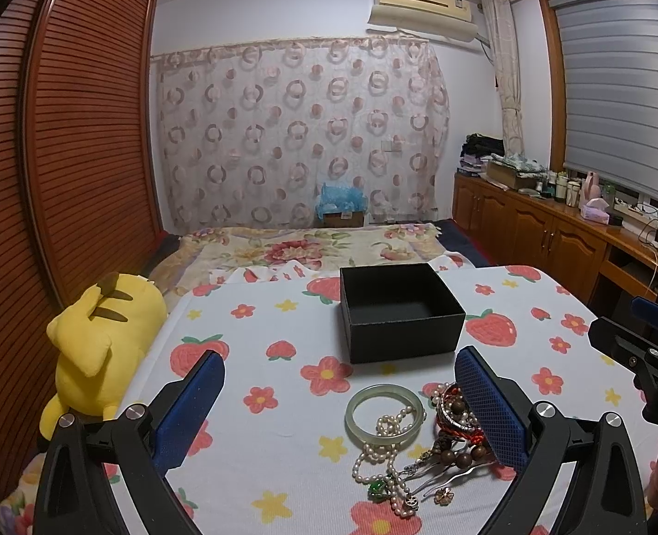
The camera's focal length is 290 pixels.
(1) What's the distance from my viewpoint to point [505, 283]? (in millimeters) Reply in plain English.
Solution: Point [505, 283] appears at a camera distance of 434mm.
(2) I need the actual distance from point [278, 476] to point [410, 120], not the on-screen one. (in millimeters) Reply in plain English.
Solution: The Euclidean distance from point [278, 476] to point [410, 120] measures 2308mm.
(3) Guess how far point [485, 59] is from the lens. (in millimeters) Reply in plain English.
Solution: The z-distance from the camera to point [485, 59] is 1713mm.
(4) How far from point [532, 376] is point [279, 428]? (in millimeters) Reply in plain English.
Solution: The distance separating point [279, 428] and point [532, 376] is roughly 282mm.
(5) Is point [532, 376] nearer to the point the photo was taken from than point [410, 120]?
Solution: Yes
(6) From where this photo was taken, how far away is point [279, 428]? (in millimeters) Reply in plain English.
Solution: The distance from the camera to point [279, 428] comes out to 229mm.
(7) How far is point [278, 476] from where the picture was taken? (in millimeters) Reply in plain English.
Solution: The camera depth at point [278, 476] is 184mm.
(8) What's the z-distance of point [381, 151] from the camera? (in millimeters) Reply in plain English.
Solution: Measured from the camera, point [381, 151] is 2075mm away.
